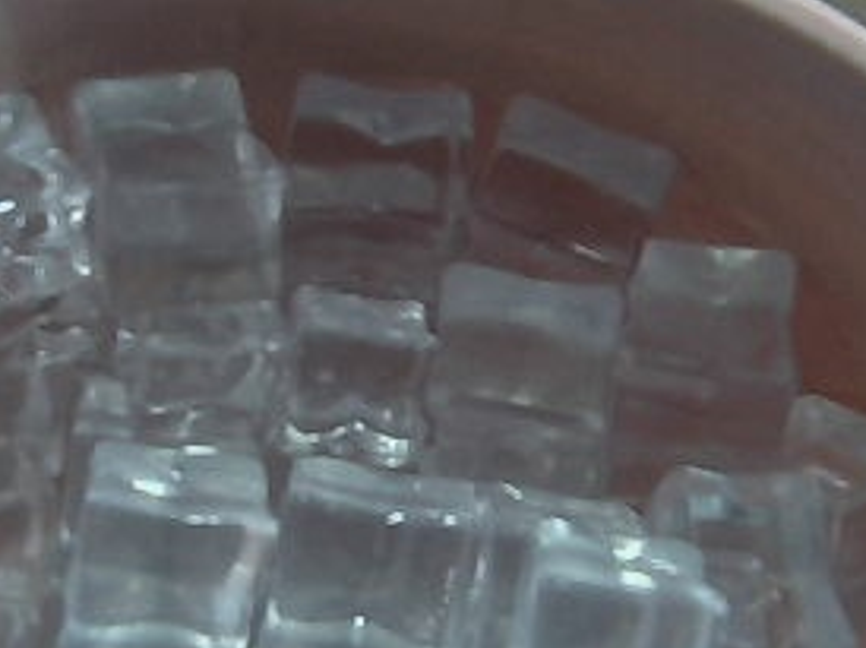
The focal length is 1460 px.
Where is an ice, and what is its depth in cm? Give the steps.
Pixel: (570, 191)
Opposite edges: (485, 168), (646, 233)
Span in the image = √((646 − 485)² + (233 − 168)²) = 174 px
Actual span ≈ 2.2 cm
Distance = focal length × actual span ÷ span in the image = 1460 × 2.2 ÷ 174 = 18.5 cm
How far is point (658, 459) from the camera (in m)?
0.186
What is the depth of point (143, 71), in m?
0.176
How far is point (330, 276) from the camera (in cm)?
18.3
